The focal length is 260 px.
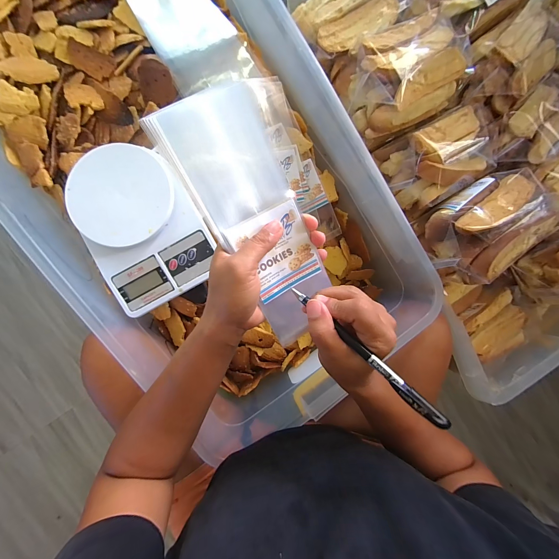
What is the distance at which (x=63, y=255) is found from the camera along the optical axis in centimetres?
33.4

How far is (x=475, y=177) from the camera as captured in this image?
396 millimetres

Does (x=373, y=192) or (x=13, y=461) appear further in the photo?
(x=13, y=461)

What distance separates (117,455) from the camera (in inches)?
10.78

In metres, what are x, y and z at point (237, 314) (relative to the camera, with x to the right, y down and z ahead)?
(-0.036, 0.031, 0.224)

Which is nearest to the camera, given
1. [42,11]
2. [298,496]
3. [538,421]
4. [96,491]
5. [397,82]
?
[298,496]

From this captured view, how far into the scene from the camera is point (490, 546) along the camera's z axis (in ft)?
0.605

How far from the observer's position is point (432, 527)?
0.193 metres

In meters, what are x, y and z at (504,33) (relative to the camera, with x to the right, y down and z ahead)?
(0.333, -0.363, 0.383)

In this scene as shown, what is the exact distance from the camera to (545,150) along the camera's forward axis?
1.281 feet

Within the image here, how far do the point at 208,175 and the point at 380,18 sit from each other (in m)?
0.398

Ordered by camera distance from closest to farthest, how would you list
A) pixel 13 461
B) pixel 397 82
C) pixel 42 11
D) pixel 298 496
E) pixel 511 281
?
pixel 298 496, pixel 397 82, pixel 42 11, pixel 511 281, pixel 13 461

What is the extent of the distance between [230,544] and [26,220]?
395mm

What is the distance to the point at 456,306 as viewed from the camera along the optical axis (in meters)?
0.510

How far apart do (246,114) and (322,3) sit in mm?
316

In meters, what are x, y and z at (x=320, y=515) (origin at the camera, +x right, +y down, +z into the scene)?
(0.033, 0.191, 0.209)

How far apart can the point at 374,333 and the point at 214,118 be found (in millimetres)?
213

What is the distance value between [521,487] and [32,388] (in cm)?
168.9

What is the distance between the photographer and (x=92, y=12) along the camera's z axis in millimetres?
391

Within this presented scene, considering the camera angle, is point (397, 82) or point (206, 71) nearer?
point (397, 82)

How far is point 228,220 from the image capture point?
0.743ft

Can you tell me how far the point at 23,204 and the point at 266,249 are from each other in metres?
0.335

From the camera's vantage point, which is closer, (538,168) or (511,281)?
(538,168)
